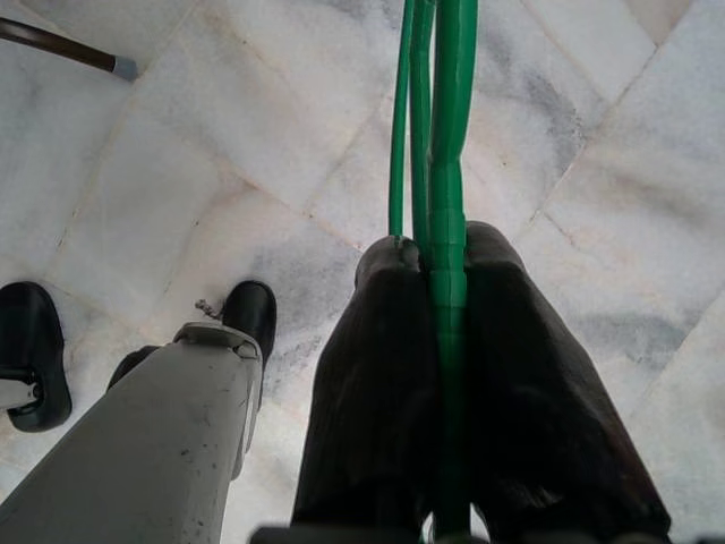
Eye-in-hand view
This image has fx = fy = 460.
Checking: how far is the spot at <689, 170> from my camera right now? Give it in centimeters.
69.2 centimeters
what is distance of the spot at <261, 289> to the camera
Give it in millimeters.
612 millimeters
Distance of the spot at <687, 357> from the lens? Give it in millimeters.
711 millimeters
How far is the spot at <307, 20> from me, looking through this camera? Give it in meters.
0.606 meters
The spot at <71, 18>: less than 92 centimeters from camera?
yes
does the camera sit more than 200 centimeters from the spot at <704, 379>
no
